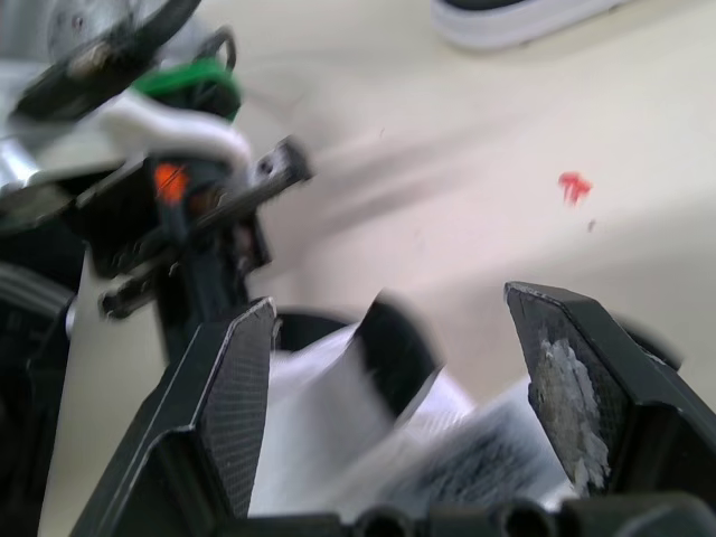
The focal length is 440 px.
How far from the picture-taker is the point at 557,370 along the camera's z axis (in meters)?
0.08

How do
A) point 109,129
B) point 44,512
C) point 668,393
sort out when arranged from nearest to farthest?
point 668,393, point 109,129, point 44,512

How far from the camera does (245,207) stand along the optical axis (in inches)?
5.69

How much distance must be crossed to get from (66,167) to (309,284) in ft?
0.35

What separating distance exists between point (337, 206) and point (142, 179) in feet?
0.33

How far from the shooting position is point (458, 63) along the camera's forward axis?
0.24 metres

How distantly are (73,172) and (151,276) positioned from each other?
0.135 ft

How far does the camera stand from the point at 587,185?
176mm

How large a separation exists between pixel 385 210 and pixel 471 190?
0.138ft

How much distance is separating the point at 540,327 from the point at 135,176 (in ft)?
0.42

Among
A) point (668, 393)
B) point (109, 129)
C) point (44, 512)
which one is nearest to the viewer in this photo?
point (668, 393)

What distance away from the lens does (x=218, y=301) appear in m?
0.14

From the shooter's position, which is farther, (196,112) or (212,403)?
(196,112)

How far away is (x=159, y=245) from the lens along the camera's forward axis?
0.14 metres

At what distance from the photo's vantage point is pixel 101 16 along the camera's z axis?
0.14m

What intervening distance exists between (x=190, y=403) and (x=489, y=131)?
7.52 inches

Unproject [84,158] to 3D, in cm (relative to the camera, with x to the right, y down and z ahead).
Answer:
(-8.6, -3.6, 13.4)

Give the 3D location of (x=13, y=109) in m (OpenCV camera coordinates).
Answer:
(-0.100, -0.048, 0.123)

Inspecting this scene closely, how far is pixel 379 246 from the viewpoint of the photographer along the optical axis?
207 mm

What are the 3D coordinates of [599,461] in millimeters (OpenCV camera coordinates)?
(38, 29, 67)

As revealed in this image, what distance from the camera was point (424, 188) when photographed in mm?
211

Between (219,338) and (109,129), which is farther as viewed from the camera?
(109,129)

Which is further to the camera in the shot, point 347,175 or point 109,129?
point 347,175
